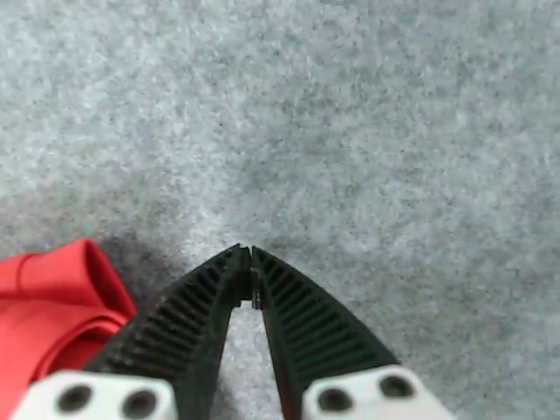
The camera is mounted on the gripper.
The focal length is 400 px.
> Depth to the spot at (460, 214), please.
a: 12.5 centimeters b: 23.7 centimeters
a
> How far is the spot at (350, 346) from where the picture was taken?
a: 4.1 centimeters b: 8.9 centimeters
b
> From the camera, how far is the spot at (187, 157)?
a: 31.6 centimeters b: 12.2 centimeters c: 19.7 centimeters
b
> Do you think the spot at (393, 397) or the spot at (290, 233) is closer to the camera?
a: the spot at (393, 397) b: the spot at (290, 233)
a
> Let me know the depth of the spot at (416, 157).
a: 6.8 centimeters b: 12.1 centimeters
b
> Please tell me the depth of the spot at (200, 59) as seen from the camera.
a: 5.4 centimeters b: 11.6 centimeters
b
> how far is the spot at (393, 397) from the spot at (200, 59) in real life
a: 20.1 centimeters b: 83.7 centimeters c: 41.0 centimeters d: 9.9 centimeters
d
> Roughly how far is the spot at (350, 346) from the spot at (187, 157) in the actual scene?
a: 4.4 centimeters b: 2.6 centimeters c: 11.9 centimeters d: 7.2 centimeters
d
